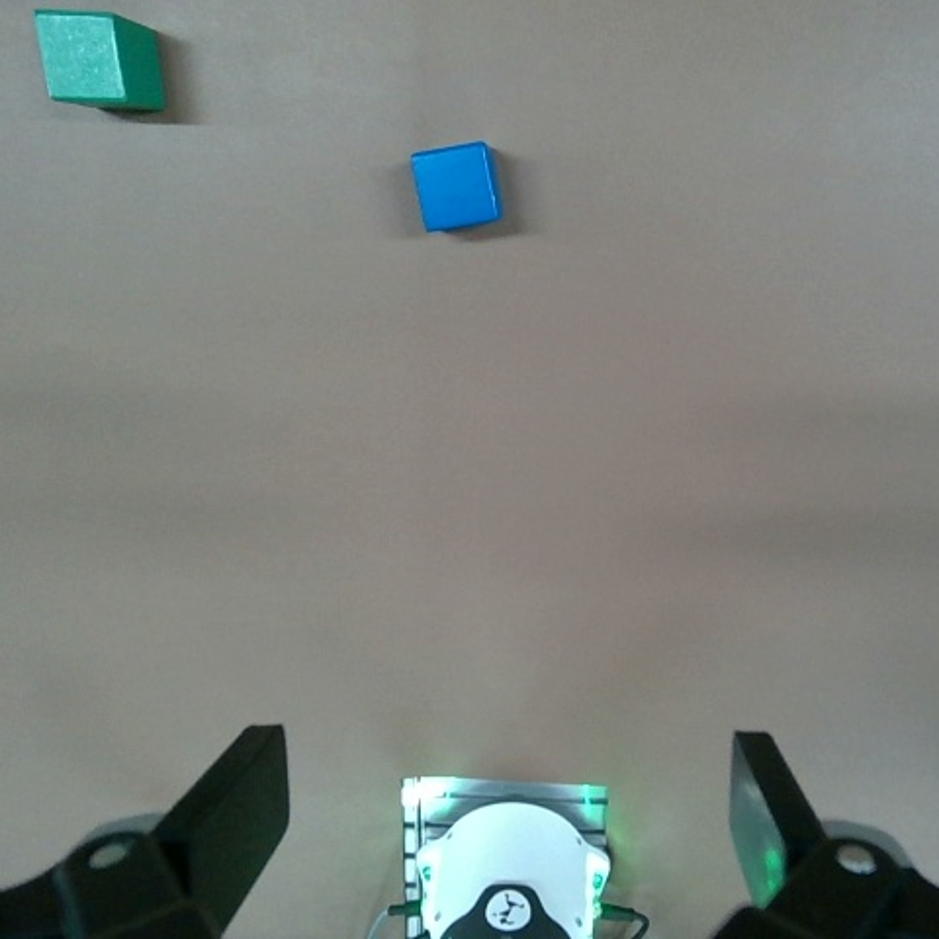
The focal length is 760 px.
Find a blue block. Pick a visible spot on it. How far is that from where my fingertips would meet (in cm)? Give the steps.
Where the fingertips would meet: pixel (518, 748), depth ≈ 16.4 cm
Blue block: pixel (456, 177), depth ≈ 49.2 cm
Forward = object depth - fingertip depth = 49.2 - 16.4 = 32.8 cm
Right of the fingertips ≈ -6.2 cm
Down from the fingertips ≈ -25.2 cm
Distance = sqrt(forward^2 + right^2 + down^2) = sqrt(32.8^2 + (-6.2)^2 + (-25.2)^2) = 41.8 cm
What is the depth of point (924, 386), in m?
0.586
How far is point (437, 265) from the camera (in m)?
0.555
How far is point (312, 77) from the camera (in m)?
0.513
